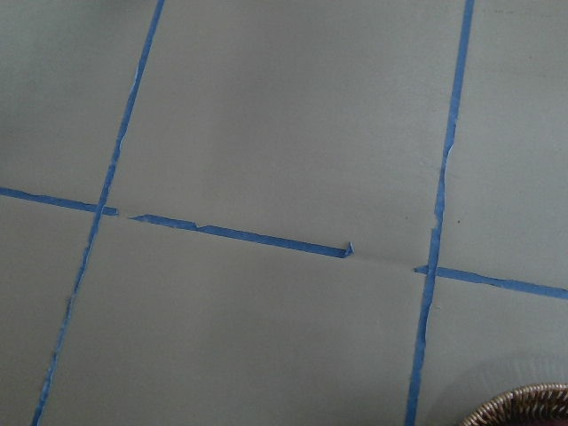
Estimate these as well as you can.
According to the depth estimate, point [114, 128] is 52.7cm from the camera.
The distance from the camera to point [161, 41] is 54.8cm.
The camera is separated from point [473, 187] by 45.1cm.
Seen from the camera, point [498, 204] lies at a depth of 44.3cm.
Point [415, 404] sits 41.0cm from the camera.
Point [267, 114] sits 50.3cm from the camera.
